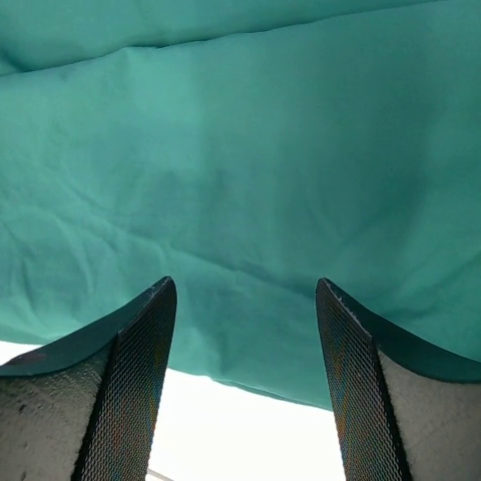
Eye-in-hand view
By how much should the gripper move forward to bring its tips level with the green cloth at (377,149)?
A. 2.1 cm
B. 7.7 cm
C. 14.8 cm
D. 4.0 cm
B
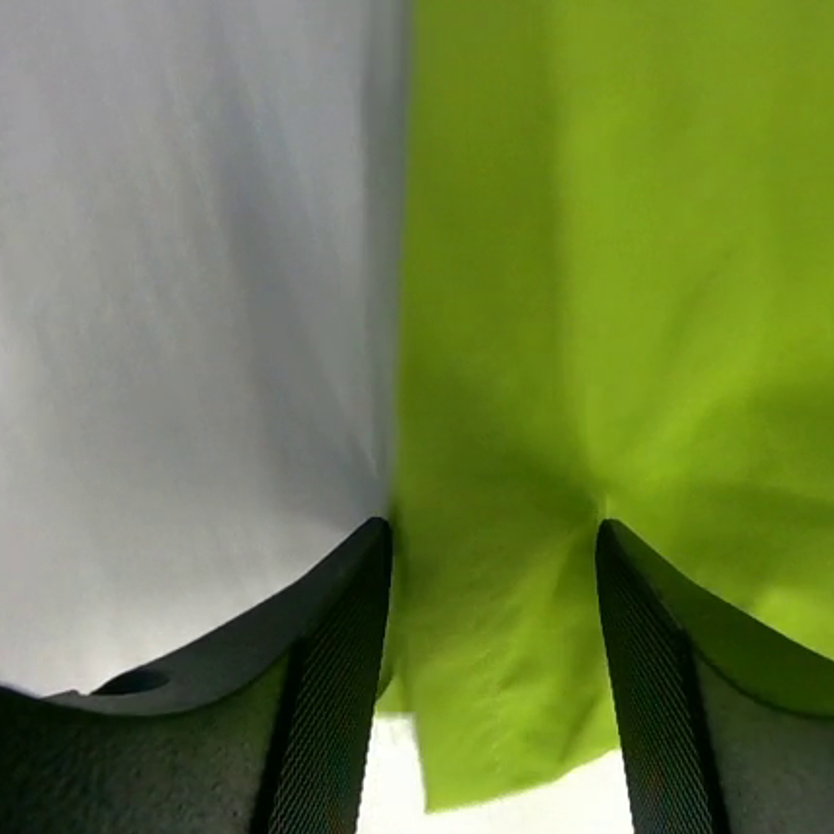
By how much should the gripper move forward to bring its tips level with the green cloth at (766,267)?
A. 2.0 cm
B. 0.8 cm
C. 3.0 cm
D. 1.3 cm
C
